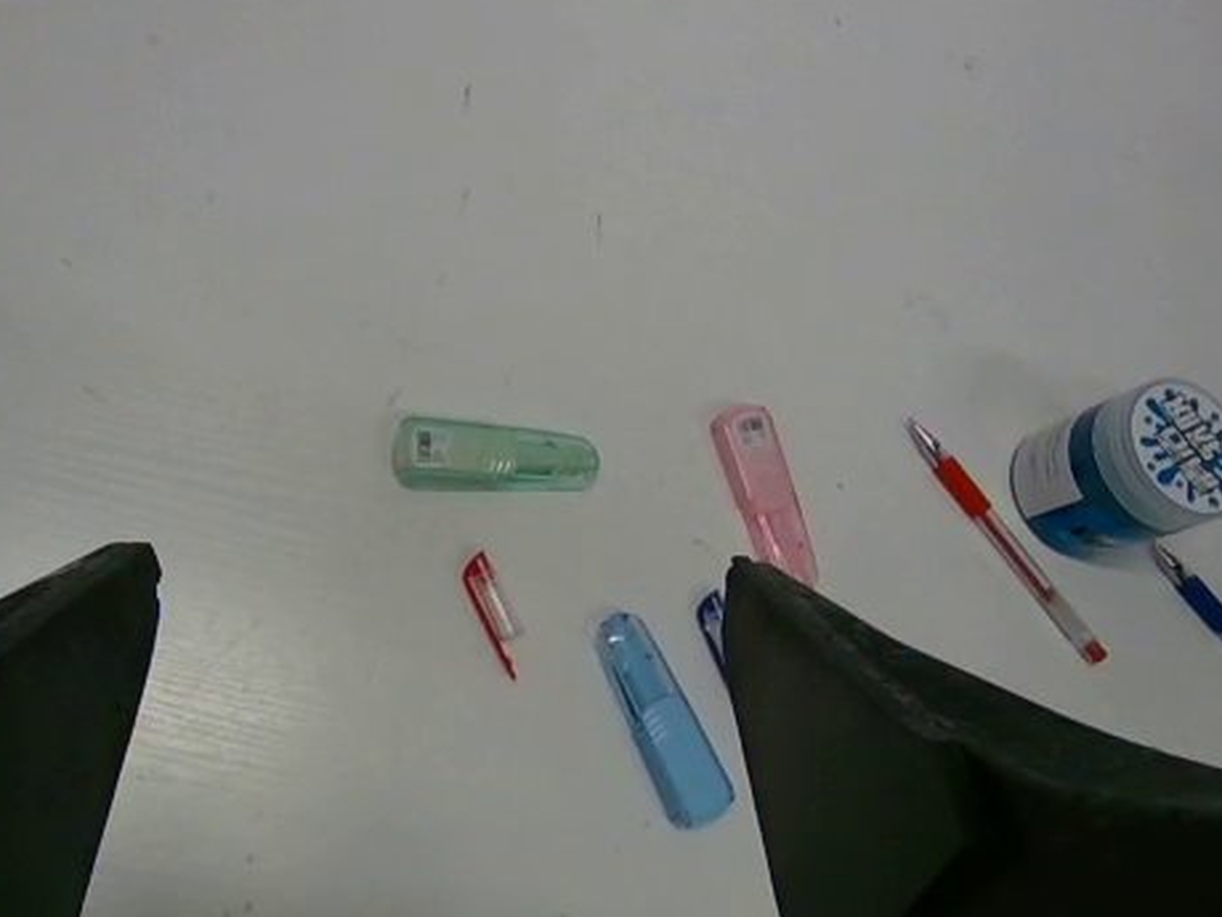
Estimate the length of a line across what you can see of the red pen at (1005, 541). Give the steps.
True size ~ 13.7 cm
Endpoints: (907, 420), (1101, 659)
Apparent size = sqrt((1101 - 907)**2 + (659 - 420)**2) = 308 px
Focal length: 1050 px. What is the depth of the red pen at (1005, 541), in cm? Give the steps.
Depth = focal length * true size / apparent size = 1050 * 13.7 / 308 = 46.7 cm
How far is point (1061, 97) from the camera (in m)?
0.583
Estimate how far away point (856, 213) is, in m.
0.518
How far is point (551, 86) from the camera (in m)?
0.496
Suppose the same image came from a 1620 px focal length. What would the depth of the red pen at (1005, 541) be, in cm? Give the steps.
Depth = focal length * true size / apparent size = 1620 * 13.7 / 308 = 72.1 cm
